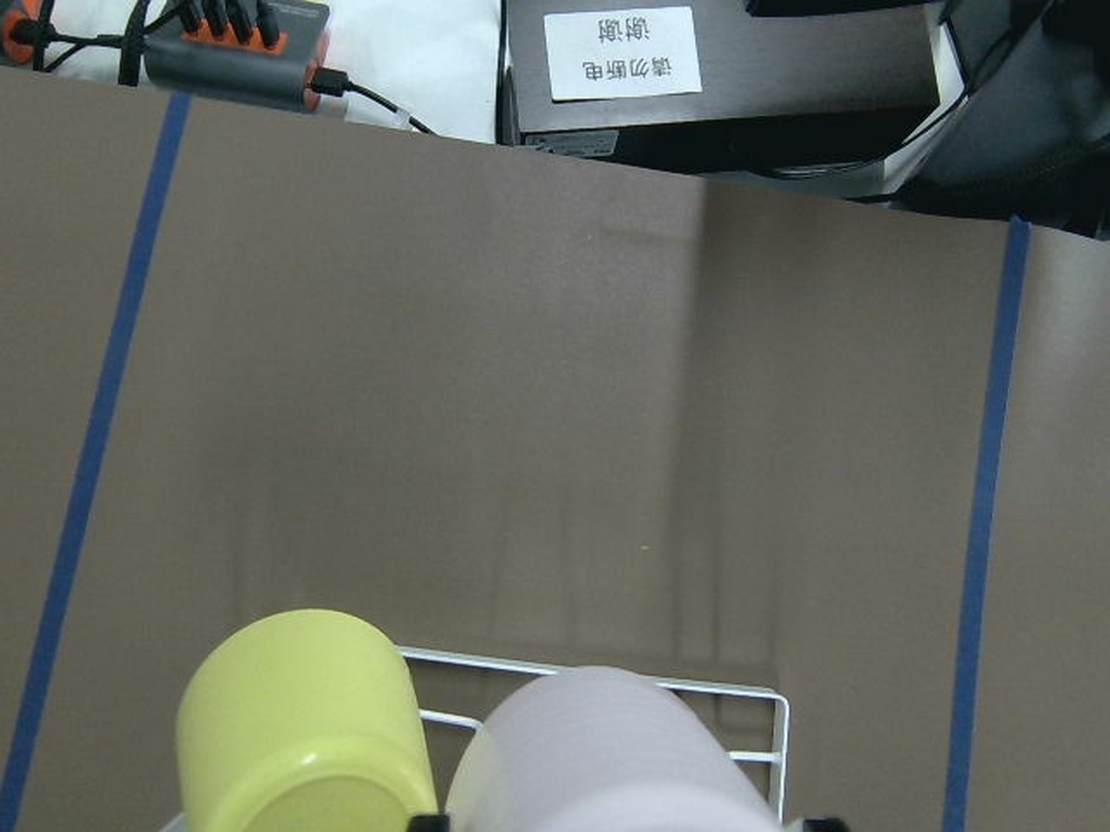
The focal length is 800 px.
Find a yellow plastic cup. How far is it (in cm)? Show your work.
Position in the image: (299, 718)
Opposite edges: (177, 721), (418, 721)
Size in pixels = 418 − 177 = 241 px
Real size ≈ 6.9 cm
Depth = focal length × real size / size in pixels = 800 × 6.9 / 241 = 22.9 cm
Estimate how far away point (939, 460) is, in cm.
37.0
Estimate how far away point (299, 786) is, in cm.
19.1
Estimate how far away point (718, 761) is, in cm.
15.4
